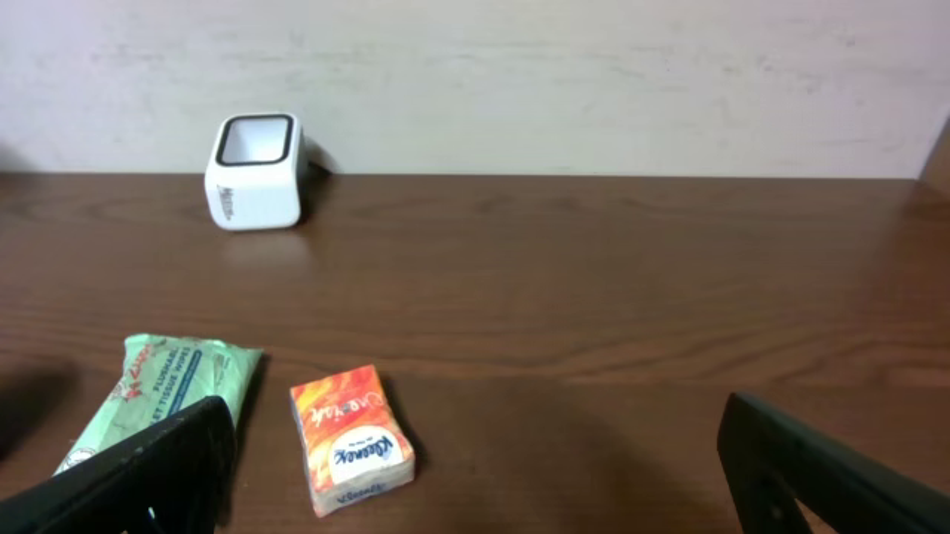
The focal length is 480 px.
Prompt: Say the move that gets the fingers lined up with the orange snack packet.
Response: Left 5.7 centimeters; down 11.4 centimeters

